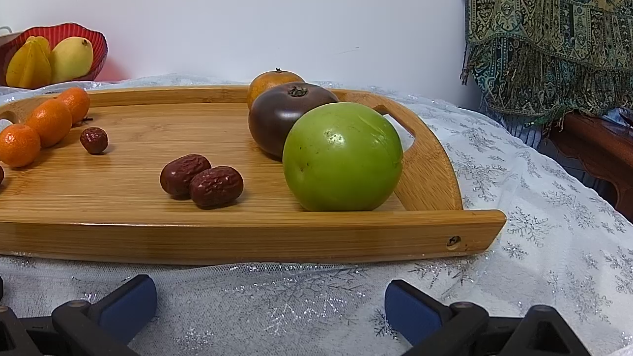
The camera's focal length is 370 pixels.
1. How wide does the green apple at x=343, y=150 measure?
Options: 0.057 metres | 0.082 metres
0.057 metres
